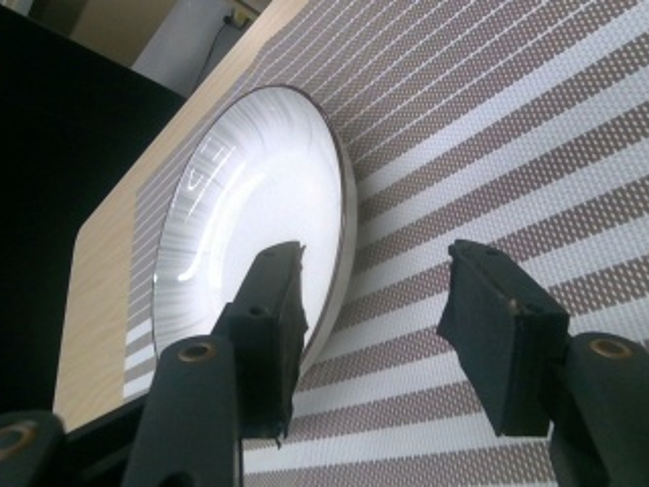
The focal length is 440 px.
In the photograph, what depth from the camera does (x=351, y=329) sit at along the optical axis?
206mm

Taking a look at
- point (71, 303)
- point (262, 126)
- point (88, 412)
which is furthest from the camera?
point (71, 303)

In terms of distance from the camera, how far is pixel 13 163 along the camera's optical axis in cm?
120.8

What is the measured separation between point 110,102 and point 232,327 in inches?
54.78

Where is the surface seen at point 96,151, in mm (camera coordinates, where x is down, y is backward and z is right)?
(-269, -1296, -663)

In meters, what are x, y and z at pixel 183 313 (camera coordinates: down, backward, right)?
(0.046, -0.291, -0.092)

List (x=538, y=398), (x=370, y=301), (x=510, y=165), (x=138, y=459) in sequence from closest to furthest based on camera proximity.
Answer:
(x=138, y=459) < (x=538, y=398) < (x=510, y=165) < (x=370, y=301)

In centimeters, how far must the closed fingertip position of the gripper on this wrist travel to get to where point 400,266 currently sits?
8.4

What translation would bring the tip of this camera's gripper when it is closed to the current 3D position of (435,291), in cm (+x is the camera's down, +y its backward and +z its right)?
(1.3, -6.5, 3.3)

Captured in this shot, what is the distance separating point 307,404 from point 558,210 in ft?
0.47

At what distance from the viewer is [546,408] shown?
7.1 cm

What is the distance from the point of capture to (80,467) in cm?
6.4

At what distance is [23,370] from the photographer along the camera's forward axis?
1.11m

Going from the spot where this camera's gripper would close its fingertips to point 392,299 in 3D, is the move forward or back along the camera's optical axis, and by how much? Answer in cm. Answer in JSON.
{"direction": "forward", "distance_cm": 8.0}

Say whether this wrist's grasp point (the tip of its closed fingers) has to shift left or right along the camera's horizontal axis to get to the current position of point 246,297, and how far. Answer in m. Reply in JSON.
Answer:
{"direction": "left", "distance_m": 0.026}

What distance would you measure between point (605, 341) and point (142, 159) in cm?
48.6

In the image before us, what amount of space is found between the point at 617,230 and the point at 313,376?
0.15 meters

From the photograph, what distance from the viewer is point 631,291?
0.421 ft

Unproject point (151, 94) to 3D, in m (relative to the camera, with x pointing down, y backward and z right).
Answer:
(-0.438, -1.302, -0.507)

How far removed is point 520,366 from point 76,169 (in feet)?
4.75

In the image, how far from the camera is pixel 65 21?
1.56 metres

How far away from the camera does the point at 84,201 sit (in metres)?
1.33

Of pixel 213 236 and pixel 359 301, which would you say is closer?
pixel 359 301

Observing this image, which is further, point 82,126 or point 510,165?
point 82,126

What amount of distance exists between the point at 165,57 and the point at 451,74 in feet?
6.45

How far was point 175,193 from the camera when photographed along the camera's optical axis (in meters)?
0.31

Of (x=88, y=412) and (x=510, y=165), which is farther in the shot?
(x=88, y=412)
